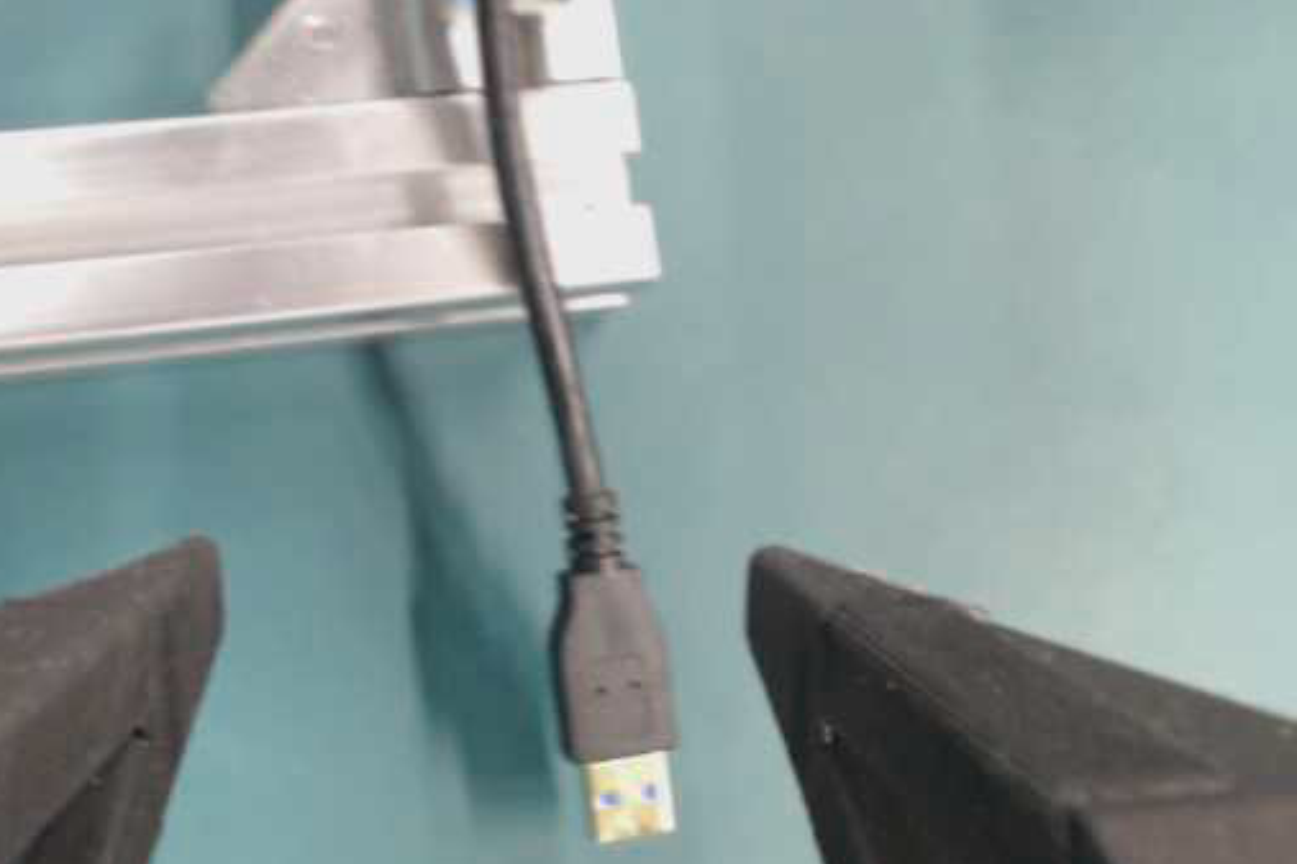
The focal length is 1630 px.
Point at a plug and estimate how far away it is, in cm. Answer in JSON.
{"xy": [611, 642], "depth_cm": 23.7}
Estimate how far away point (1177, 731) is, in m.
0.103
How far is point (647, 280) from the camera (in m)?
0.239
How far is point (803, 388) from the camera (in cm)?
26.9
